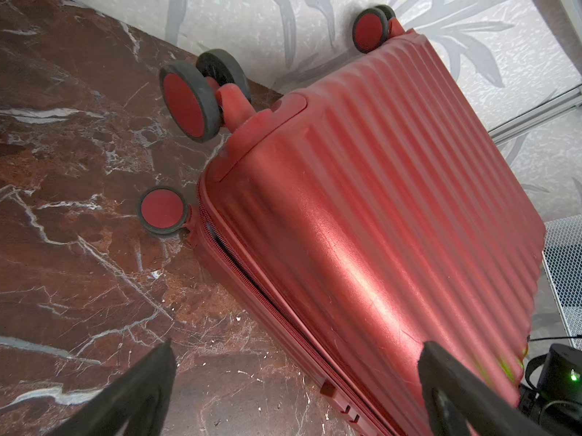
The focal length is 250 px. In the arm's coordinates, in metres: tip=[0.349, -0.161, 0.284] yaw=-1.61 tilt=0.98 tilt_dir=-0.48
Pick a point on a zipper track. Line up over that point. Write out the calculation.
Zipper track: at (245, 273)
Where the gripper would land: (179, 332)
Error right in the image ≈ 0.023 m
Error up in the image ≈ 0.049 m
Image right, in the arm's axes = (cos(yaw), sin(yaw)) = (cos(-1.61), sin(-1.61)) = (-0.039, -0.999)
Image up, in the arm's axes = (-sin(yaw), cos(yaw)) = (0.999, -0.039)
Move = error right * image right + error up * image up = 0.023 * (-0.039, -0.999) + 0.049 * (0.999, -0.039) = (0.048, -0.025) m
Target = tip + move = (0.349, -0.161) + (0.048, -0.025) = (0.397, -0.186) m
Distance to move = sqrt(0.048^2 + (-0.025)^2) = 0.054 m
Lined up before the move (within 0.02 m)? 0.054 >= 0.02, so no
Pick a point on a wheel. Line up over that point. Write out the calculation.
Wheel: at (192, 94)
Where the gripper would land: (179, 332)
Error right in the image ≈ -0.049 m (measured in the arm's xy plane; from this camera angle, the point appears right of the landing spot)
Error up in the image ≈ 0.149 m
Image right, in the arm's axes = (cos(yaw), sin(yaw)) = (cos(-1.61), sin(-1.61)) = (-0.039, -0.999)
Image up, in the arm's axes = (-sin(yaw), cos(yaw)) = (0.999, -0.039)
Move = error right * image right + error up * image up = -0.049 * (-0.039, -0.999) + 0.149 * (0.999, -0.039) = (0.151, 0.043) m
Target = tip + move = (0.349, -0.161) + (0.151, 0.043) = (0.500, -0.118) m
Distance to move = sqrt(0.151^2 + 0.043^2) = 0.157 m
Lined up before the move (within 0.02 m)? 0.157 >= 0.02, so no
